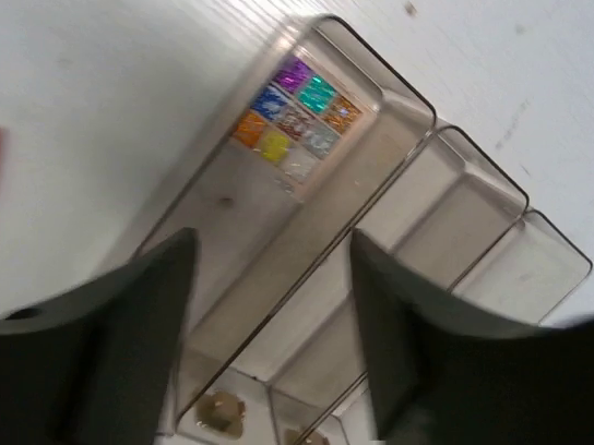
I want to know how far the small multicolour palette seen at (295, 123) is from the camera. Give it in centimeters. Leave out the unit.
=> 24.7
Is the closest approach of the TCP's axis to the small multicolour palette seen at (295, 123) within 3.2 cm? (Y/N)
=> N
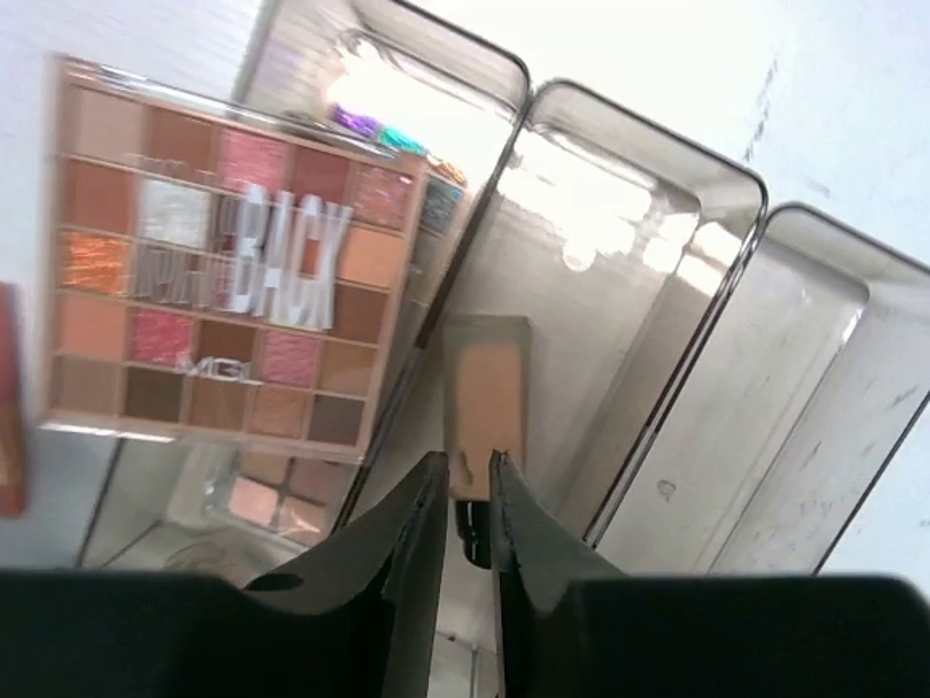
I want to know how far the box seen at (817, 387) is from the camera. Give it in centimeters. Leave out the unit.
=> 26.6
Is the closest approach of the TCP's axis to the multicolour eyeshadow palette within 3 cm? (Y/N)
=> N
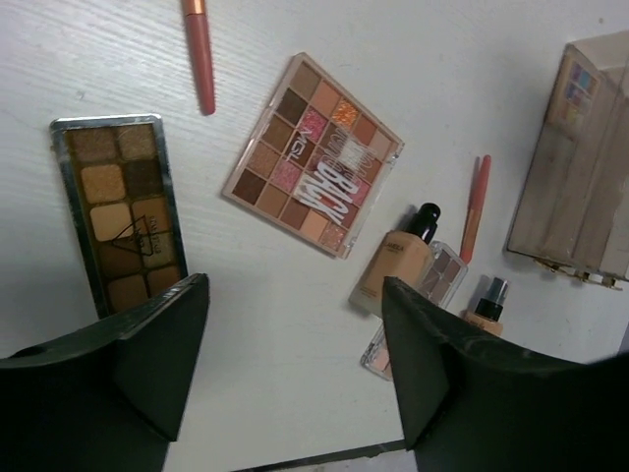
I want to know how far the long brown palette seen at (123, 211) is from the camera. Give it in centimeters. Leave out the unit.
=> 20.7
